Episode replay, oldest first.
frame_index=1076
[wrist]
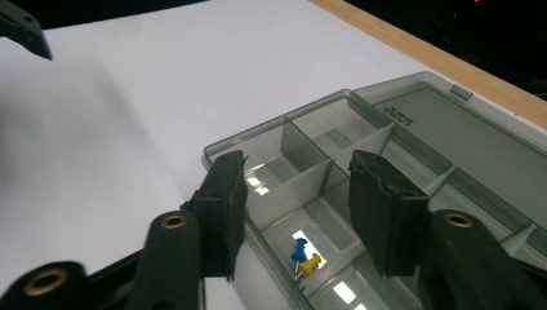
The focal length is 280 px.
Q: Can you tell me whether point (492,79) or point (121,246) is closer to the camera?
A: point (121,246)
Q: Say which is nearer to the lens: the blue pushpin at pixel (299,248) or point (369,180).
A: point (369,180)
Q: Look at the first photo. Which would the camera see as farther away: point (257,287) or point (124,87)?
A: point (124,87)
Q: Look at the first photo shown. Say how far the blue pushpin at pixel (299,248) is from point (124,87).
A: 23.6 centimeters
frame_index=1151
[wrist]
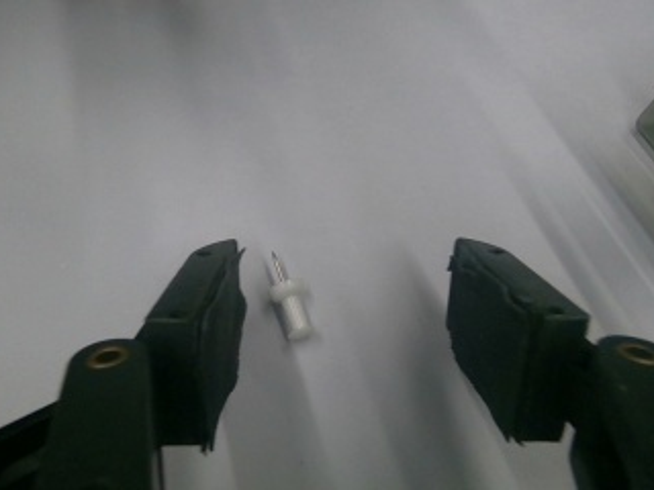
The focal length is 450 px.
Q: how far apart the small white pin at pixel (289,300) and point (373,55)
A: 9.5 centimeters
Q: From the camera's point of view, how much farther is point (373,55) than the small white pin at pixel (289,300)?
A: 4.6 centimeters
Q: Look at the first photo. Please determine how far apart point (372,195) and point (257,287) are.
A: 11.3 centimeters
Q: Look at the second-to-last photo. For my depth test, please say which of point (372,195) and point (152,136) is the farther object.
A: point (152,136)
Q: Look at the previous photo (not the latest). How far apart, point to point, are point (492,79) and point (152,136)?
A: 41.6 centimeters
